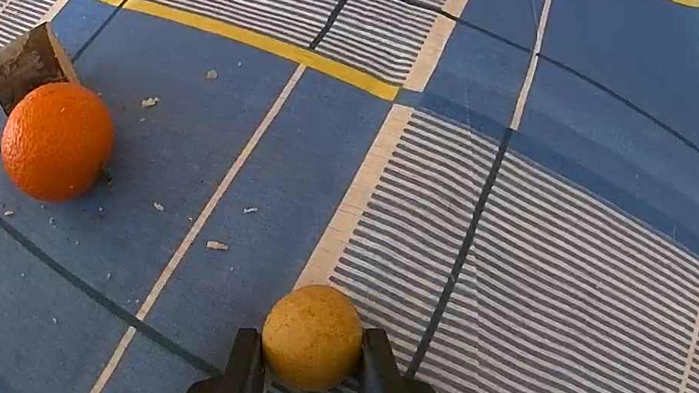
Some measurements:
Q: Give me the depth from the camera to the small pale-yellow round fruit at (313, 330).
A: 0.110 m
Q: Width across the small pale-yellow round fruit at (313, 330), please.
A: 0.024 m
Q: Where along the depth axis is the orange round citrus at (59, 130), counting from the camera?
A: 0.123 m
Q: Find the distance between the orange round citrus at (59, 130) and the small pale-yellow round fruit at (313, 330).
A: 0.093 m
